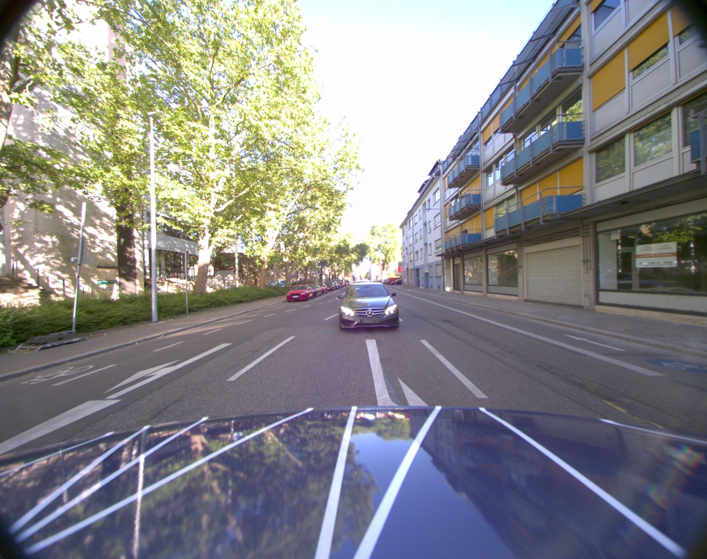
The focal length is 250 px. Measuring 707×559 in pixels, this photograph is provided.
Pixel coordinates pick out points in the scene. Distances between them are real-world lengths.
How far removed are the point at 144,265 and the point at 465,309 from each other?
2436 cm

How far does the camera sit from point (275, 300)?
72.1ft

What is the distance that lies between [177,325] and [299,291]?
1099cm

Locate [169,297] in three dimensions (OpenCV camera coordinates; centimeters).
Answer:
(-984, 82, 1319)

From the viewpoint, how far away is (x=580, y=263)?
9.98 metres

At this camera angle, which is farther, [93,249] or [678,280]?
[93,249]

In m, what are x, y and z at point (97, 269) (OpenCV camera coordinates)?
(-16.32, -0.81, 15.76)

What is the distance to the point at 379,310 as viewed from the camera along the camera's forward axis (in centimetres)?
712

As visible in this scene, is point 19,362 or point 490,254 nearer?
point 19,362

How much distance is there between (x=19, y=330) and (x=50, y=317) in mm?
1392

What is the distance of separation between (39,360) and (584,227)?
678 inches

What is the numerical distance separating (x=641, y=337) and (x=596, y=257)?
4171 mm

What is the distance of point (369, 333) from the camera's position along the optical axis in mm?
7535

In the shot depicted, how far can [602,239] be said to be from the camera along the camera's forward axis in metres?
9.15

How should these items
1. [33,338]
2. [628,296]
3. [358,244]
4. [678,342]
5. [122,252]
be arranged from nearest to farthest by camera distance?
[678,342] → [33,338] → [628,296] → [122,252] → [358,244]

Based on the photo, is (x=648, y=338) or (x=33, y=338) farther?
(x=33, y=338)

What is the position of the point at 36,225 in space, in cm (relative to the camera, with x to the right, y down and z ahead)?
(-1697, -302, 1325)

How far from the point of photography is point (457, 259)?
74.4 feet

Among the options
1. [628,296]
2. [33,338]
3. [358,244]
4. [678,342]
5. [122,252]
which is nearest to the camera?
[678,342]

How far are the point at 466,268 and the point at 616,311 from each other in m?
12.8

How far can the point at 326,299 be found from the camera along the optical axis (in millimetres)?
22416

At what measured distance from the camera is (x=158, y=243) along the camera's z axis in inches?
1042

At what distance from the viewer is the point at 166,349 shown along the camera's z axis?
22.9ft
